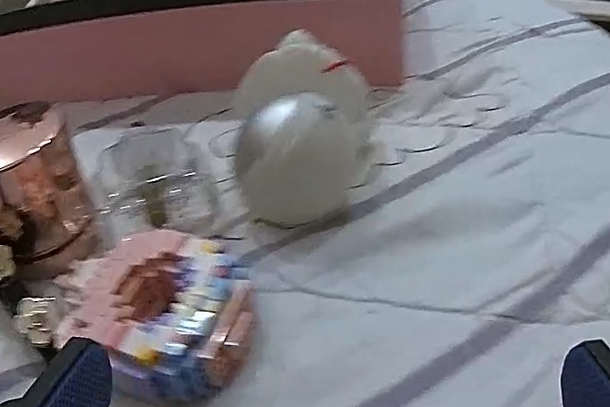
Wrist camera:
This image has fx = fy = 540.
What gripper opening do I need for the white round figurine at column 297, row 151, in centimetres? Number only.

3.9

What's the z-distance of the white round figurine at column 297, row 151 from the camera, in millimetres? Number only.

166

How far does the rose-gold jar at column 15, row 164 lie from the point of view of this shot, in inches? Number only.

5.9

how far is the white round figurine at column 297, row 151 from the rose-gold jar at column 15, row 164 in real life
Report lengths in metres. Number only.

0.091

